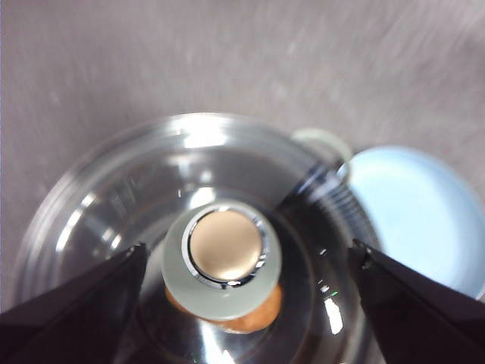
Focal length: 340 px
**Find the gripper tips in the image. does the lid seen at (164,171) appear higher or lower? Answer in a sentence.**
In the image, the lid seen at (164,171) appears higher than the gripper tips.

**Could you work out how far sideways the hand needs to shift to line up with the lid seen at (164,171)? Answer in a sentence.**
The lateral move that lines the hand up with the lid seen at (164,171) is 6.5 cm to the left.

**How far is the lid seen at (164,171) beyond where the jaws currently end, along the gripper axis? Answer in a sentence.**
In the gripper's forward direction, the gap from the tips to the lid seen at (164,171) measures 13.7 cm.

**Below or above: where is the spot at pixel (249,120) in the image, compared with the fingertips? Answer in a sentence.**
In the image, the spot at pixel (249,120) is above the fingertips.

